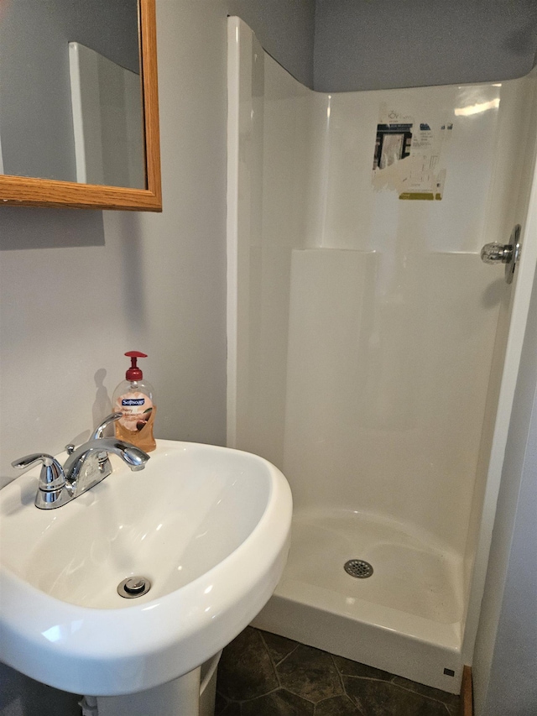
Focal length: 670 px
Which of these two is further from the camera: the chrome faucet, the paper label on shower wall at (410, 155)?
the paper label on shower wall
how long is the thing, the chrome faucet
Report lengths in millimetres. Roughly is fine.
162 millimetres
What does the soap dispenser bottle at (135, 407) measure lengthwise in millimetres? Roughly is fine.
173 millimetres
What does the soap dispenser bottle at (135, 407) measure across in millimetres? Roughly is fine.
74 millimetres
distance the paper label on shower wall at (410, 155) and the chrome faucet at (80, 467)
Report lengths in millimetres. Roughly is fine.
1300 millimetres
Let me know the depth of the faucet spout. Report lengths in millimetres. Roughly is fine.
1036 millimetres
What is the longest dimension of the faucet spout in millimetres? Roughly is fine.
126 millimetres
